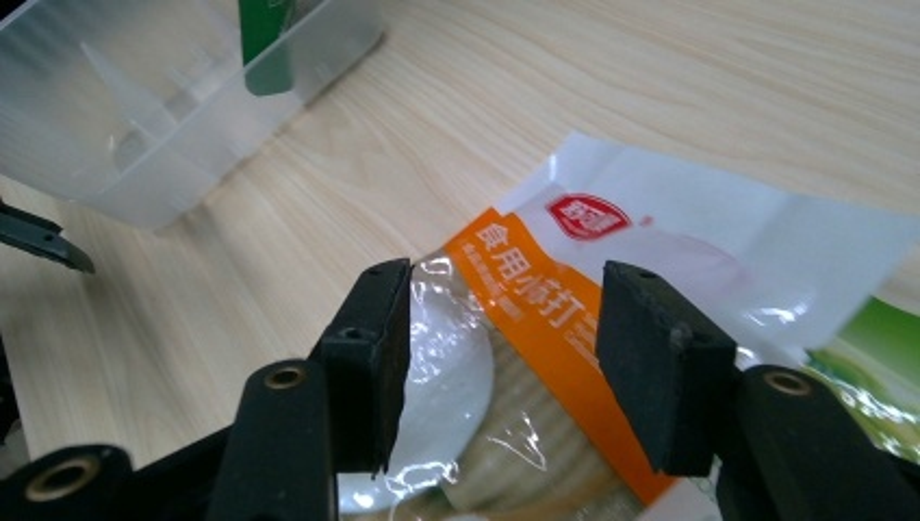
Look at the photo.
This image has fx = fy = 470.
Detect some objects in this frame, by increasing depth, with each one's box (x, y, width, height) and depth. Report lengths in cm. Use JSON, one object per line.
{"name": "orange and clear food package", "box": [341, 135, 579, 386], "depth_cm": 15.1}
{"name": "green package", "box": [807, 300, 113, 165], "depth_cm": 15.4}
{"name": "clear plastic container", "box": [0, 0, 382, 228], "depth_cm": 36.0}

